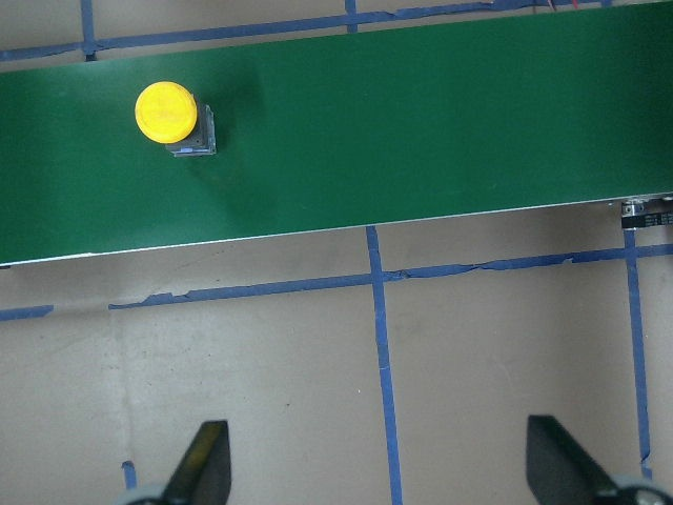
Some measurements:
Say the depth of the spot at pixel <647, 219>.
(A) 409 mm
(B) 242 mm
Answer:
(A) 409 mm
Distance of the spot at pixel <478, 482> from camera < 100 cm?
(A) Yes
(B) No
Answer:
(A) Yes
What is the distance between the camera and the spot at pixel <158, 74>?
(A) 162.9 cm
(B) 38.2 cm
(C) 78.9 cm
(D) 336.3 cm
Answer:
(B) 38.2 cm
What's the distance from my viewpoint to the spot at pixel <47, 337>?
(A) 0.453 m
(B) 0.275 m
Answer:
(A) 0.453 m
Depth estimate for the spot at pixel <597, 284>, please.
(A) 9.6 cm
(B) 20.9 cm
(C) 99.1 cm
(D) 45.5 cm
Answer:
(D) 45.5 cm
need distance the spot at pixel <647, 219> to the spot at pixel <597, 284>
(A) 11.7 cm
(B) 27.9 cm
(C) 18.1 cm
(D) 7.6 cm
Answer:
(D) 7.6 cm
